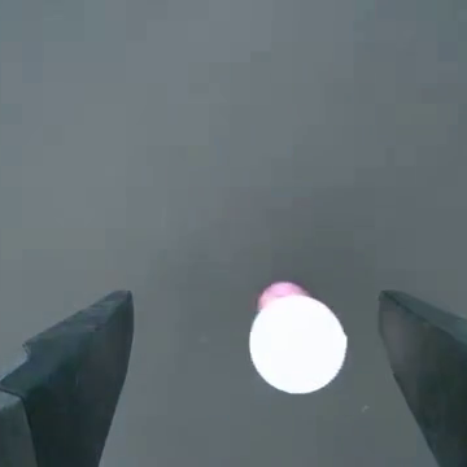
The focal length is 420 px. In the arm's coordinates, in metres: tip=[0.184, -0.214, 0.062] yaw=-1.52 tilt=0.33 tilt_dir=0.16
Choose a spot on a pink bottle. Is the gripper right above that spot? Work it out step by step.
Pink bottle: pixel (296, 340)
Where the gripper would land: (242, 279)
Error right in the image ≈ 0.014 m
Error up in the image ≈ -0.010 m
Image right, in the arm's axes = (cos(yaw), sin(yaw)) = (cos(-1.52), sin(-1.52)) = (0.051, -0.999)
Image up, in the arm's axes = (-sin(yaw), cos(yaw)) = (0.999, 0.051)
Move = error right · image right + error up · image up = 0.014 · (0.051, -0.999) + (-0.010) · (0.999, 0.051) = (-0.009, -0.014) m
Goal = tip + move = (0.184, -0.214) + (-0.009, -0.014) = (0.175, -0.228) m
Length of the move = √((-0.009)² + (-0.014)²) = 0.017 m
Lined up (within 0.02 m)? 0.017 < 0.02, so yes
